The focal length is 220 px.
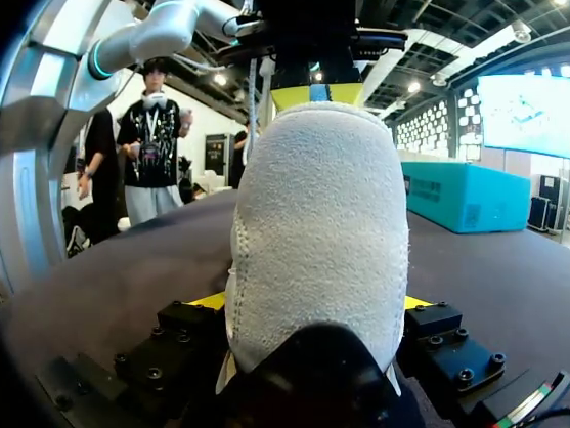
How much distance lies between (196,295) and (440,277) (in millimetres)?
248

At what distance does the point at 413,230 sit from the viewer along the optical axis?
353mm

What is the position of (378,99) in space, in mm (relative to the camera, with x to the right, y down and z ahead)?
(3080, -3941, 6136)

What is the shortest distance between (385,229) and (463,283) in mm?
203

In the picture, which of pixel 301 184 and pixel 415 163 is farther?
pixel 415 163

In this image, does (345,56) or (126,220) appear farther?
(126,220)

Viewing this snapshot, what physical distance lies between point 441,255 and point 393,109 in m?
7.495

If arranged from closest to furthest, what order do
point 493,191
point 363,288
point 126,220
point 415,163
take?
point 363,288
point 493,191
point 415,163
point 126,220

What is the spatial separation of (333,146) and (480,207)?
444mm

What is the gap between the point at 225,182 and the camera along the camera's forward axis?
4.184 m

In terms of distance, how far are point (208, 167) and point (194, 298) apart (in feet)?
15.321

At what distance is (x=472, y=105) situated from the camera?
144.31 inches

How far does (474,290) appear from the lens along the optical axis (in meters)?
0.146

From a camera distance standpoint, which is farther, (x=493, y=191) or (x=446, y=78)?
(x=446, y=78)

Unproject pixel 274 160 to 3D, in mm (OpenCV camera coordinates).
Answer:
(-3, -16, 64)

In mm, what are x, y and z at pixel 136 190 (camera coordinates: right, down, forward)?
(-961, -143, 1144)

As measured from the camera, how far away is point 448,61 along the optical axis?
3.297 metres

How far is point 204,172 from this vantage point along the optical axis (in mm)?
4208

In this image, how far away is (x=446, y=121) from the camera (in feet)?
15.676

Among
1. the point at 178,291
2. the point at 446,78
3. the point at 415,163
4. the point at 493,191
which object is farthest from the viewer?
the point at 446,78

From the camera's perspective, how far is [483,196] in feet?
0.964

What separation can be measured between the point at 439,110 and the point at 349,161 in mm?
7609

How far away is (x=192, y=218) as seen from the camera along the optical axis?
430mm
